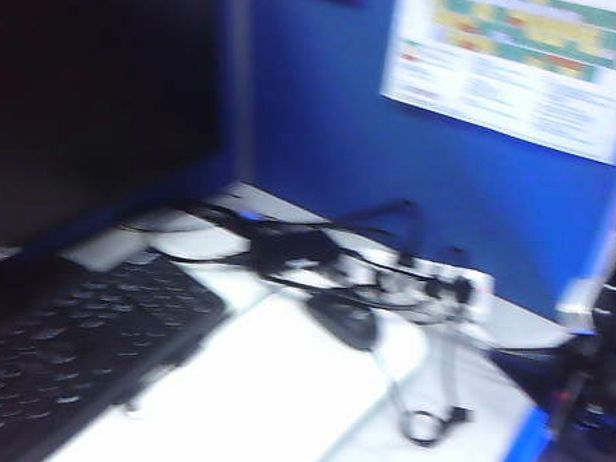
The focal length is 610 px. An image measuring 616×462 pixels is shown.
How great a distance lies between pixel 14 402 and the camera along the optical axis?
0.591 meters

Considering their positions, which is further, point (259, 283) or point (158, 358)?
point (259, 283)

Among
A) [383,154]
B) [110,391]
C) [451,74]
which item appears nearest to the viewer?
[110,391]

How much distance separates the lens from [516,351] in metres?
0.590

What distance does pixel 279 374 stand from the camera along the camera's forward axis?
2.179 feet

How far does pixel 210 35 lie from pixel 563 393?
1.758ft

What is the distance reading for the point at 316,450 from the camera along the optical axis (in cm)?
59.0

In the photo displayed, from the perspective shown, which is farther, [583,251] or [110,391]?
[583,251]

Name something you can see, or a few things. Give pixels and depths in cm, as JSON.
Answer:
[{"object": "white table", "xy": [279, 403], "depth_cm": 63.4}, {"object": "keyboard", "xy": [23, 379], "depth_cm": 61.1}]

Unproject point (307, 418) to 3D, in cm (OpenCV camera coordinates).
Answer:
(-0.1, 19.1, 61.9)

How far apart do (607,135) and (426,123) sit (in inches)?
8.89

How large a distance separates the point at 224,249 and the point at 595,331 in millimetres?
479

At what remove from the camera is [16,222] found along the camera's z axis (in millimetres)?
602

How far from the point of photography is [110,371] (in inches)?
24.80

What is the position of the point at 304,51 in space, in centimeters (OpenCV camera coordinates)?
(-0.5, -26.3, 89.0)

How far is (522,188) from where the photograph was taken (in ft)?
2.598

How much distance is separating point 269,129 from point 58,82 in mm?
454

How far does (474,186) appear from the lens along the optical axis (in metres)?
0.831
